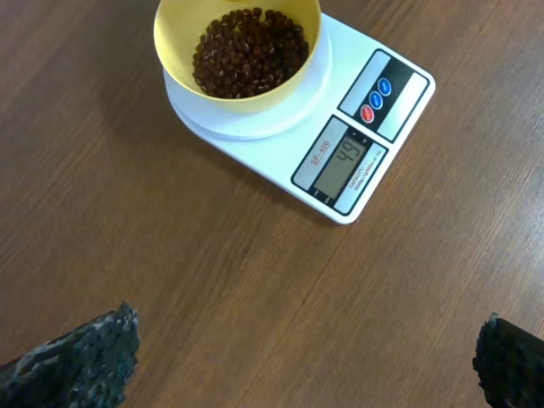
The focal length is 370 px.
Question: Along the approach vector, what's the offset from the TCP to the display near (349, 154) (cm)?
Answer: 22.1

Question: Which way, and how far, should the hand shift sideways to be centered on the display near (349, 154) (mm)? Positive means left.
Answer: -30

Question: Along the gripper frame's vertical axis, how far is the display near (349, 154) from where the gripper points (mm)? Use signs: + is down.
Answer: 24

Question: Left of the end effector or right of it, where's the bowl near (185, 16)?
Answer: left

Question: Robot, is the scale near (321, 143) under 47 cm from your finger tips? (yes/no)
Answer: yes

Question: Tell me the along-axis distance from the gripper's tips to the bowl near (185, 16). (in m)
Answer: 0.246

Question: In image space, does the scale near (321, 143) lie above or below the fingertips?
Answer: above

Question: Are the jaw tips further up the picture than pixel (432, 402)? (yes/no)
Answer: yes

